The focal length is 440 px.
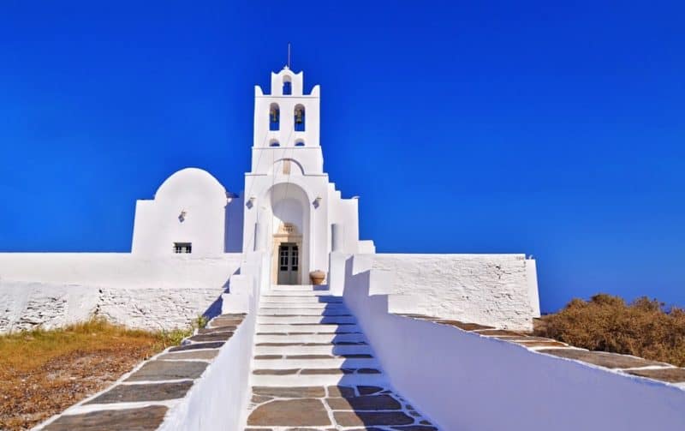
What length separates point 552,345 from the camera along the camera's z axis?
8.34 ft

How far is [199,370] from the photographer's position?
221 centimetres

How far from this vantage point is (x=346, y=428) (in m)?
3.65

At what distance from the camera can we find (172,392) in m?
1.77

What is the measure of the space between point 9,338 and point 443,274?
9898mm

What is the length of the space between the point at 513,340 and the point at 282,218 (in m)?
13.5

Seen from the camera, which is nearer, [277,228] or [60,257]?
[60,257]

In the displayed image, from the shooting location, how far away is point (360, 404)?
4344 mm

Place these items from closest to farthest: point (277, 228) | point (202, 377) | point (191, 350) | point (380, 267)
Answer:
point (202, 377) < point (191, 350) < point (380, 267) < point (277, 228)

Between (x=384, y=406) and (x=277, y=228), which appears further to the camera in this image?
(x=277, y=228)

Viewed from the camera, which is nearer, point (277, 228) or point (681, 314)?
point (681, 314)

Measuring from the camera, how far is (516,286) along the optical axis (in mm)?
11852

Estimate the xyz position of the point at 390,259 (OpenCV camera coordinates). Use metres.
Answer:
(1.25, 1.15, 11.41)

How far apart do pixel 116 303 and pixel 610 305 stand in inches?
524

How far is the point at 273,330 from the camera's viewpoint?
6801mm

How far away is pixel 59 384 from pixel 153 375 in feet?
15.7

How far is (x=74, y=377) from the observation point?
6082mm

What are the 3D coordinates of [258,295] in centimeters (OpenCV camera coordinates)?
(-160, 151, 825)

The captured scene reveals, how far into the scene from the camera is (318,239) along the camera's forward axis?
575 inches

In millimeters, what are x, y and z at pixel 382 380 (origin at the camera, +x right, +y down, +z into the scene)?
(473, 1955, 5172)

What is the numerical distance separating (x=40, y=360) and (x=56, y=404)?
10.0 feet

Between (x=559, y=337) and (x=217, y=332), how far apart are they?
7524mm

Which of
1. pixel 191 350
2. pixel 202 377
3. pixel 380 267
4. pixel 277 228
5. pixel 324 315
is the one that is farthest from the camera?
pixel 277 228
